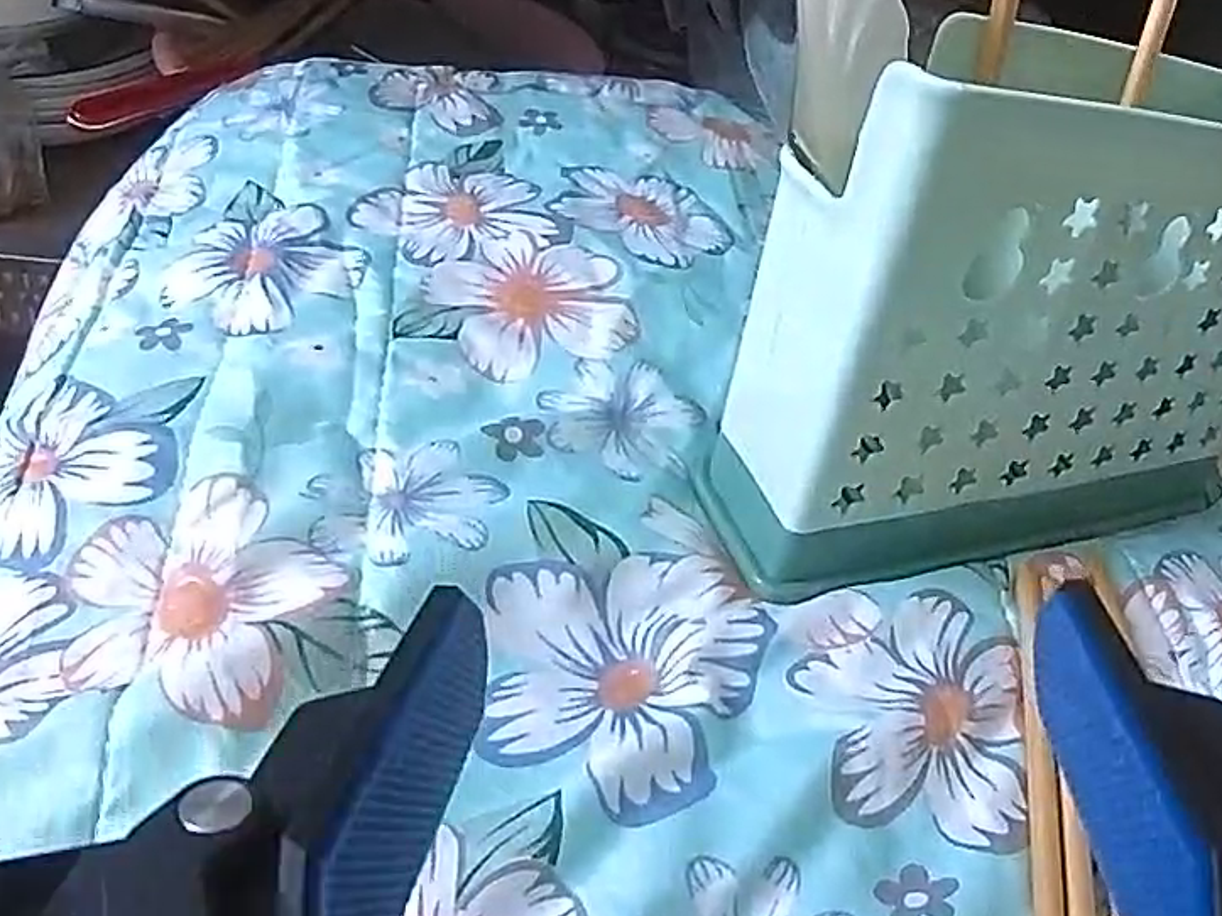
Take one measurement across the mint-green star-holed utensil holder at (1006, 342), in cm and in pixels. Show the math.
Actual size: about 15.9 cm
Opposite edges: (981, 558), (1105, 42)
Apparent size = sqrt((1105 - 981)^2 + (558 - 42)^2) = 531 px
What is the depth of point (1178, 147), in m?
0.236
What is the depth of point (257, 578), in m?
0.209
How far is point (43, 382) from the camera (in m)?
0.250
